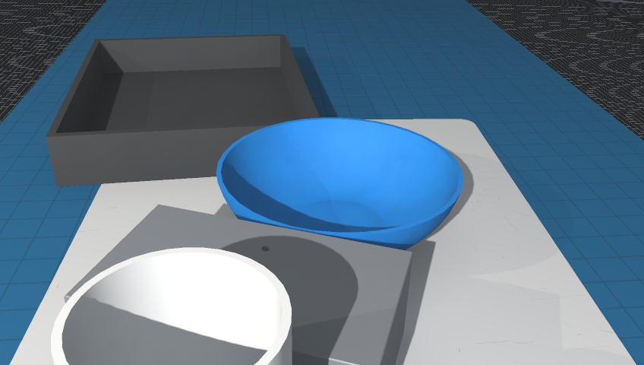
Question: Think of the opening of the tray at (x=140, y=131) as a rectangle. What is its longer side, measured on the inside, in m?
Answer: 0.23

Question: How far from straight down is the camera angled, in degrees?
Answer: 60

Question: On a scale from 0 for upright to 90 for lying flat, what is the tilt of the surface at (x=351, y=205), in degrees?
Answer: 90

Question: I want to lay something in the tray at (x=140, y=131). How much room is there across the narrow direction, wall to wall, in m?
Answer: 0.19

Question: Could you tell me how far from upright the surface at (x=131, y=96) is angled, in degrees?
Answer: 90

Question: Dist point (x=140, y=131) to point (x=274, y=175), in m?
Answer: 0.10

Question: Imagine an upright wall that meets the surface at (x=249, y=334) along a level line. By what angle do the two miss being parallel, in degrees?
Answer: 0

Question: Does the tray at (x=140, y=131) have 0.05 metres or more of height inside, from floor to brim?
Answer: no

